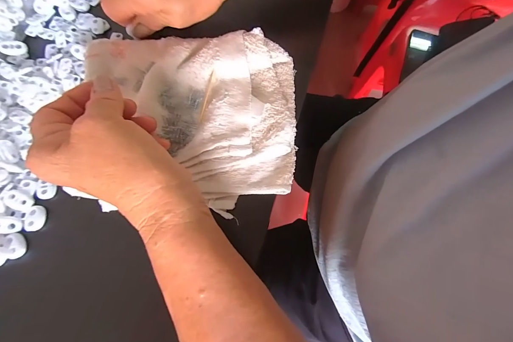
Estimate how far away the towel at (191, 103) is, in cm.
24.8
